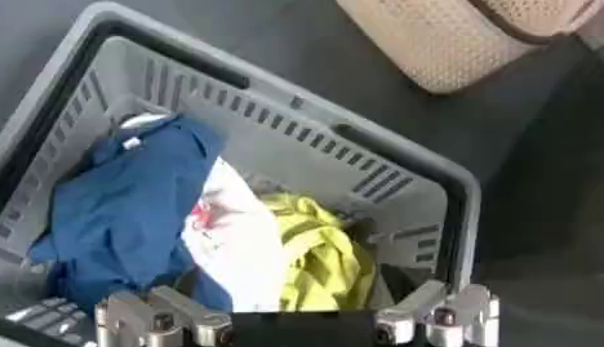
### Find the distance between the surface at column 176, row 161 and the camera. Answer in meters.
Relative to the camera, the surface at column 176, row 161 sits at a depth of 0.459 meters.

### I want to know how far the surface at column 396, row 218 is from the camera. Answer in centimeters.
The distance between the lens and the surface at column 396, row 218 is 52.4 centimeters.

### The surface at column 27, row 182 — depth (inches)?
The distance from the camera to the surface at column 27, row 182 is 13.6 inches.

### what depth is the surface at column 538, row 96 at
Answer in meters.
The surface at column 538, row 96 has a depth from the camera of 0.860 meters.

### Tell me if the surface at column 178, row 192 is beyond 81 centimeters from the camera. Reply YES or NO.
NO

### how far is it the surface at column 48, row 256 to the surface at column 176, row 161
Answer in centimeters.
From the surface at column 48, row 256 to the surface at column 176, row 161 it is 15.6 centimeters.

